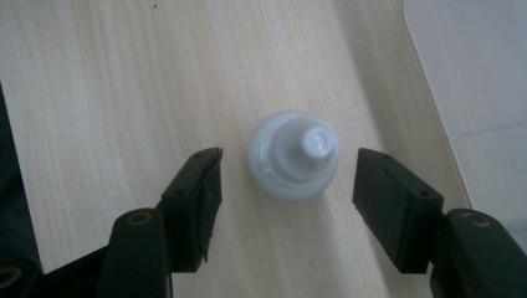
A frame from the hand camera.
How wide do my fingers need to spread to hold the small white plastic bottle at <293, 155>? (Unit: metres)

0.046m

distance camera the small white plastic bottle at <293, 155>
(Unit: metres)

0.131m

